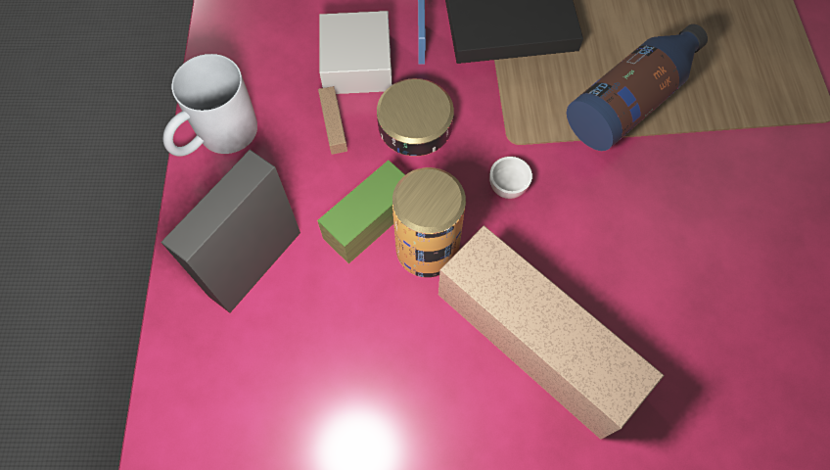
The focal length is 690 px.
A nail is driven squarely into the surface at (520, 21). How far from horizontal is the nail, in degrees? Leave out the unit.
90

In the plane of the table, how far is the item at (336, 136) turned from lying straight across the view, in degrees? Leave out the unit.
77

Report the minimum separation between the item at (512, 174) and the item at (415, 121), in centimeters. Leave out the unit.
6.2

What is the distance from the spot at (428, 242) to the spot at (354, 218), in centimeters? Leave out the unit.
9.9

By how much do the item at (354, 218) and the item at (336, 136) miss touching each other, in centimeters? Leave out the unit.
6.1

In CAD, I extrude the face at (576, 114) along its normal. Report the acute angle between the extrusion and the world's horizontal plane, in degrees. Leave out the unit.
0

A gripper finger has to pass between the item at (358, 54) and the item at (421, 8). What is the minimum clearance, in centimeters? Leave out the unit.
3.3

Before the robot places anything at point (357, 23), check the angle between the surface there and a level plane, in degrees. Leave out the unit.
0

